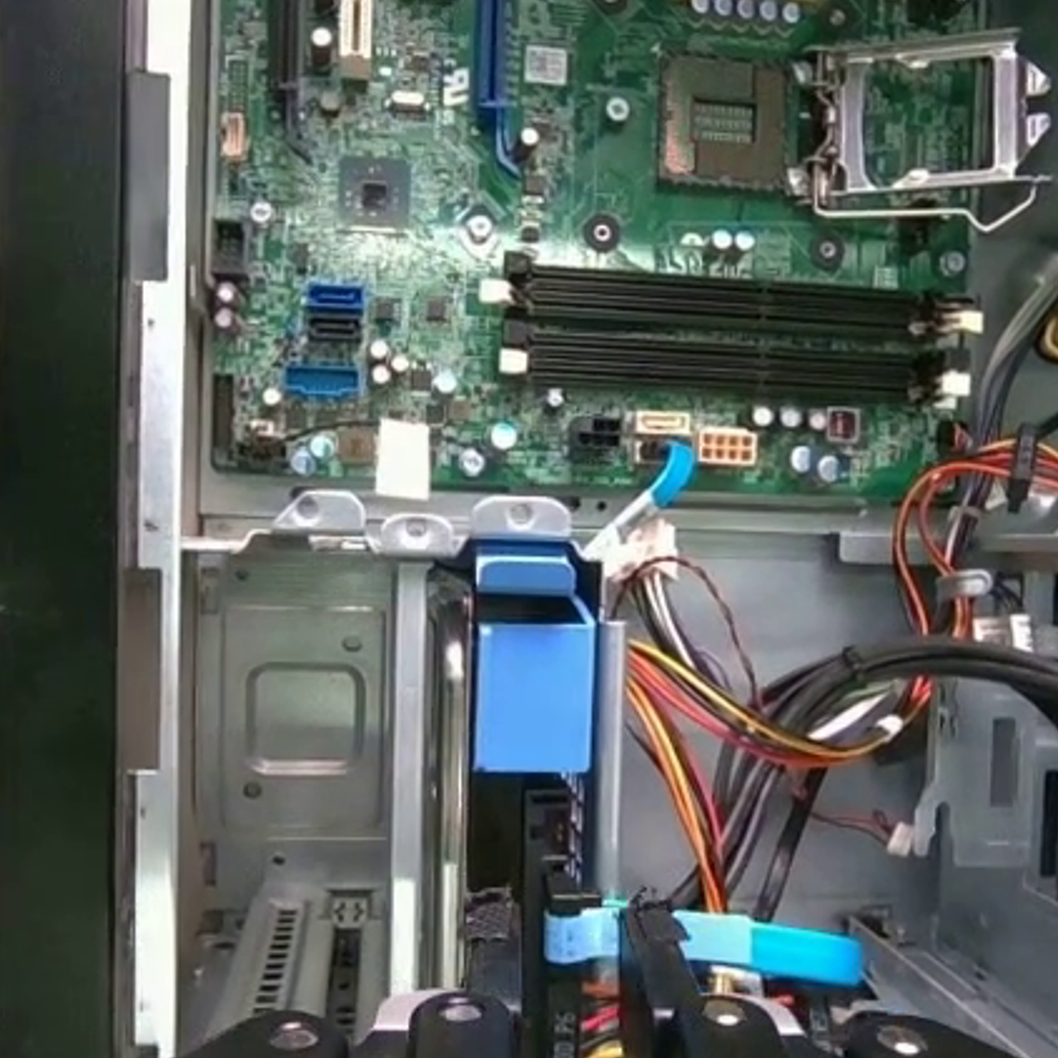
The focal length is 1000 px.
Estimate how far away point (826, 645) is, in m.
0.341
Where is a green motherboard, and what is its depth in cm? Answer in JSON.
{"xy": [570, 139], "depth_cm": 31.4}
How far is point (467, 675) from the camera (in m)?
0.179
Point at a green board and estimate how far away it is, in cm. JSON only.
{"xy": [575, 58], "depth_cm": 31.4}
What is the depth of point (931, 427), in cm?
33.3
